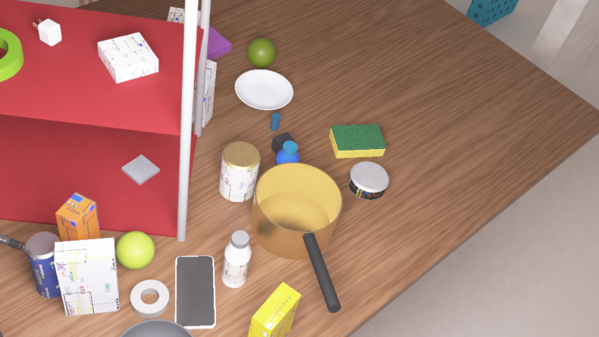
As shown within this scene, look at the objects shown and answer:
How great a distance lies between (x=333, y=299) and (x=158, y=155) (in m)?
0.515

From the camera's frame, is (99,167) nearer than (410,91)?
Yes

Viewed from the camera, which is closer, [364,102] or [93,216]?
[93,216]

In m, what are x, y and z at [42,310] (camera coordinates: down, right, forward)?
(0.241, -0.437, 1.102)

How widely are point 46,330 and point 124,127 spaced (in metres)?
0.372

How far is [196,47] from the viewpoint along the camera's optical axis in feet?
3.801

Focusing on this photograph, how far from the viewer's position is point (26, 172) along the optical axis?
4.173 feet

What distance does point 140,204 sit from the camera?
4.157 ft

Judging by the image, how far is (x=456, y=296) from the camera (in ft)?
7.178

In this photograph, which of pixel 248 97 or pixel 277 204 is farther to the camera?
pixel 248 97

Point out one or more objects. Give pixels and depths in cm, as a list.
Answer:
- can (43,263): 103.0 cm
- phone (195,292): 116.2 cm
- pot (298,210): 132.4 cm
- box (128,57): 107.1 cm

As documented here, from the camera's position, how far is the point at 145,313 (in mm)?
1111

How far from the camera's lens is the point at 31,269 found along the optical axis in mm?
1057

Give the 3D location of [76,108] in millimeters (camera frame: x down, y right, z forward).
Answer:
(-94, -350, 1017)

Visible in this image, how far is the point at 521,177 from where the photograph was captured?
1496 millimetres

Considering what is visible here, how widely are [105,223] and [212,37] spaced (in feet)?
1.933

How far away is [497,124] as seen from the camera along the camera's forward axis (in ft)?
5.258

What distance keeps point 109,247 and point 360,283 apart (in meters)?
0.482
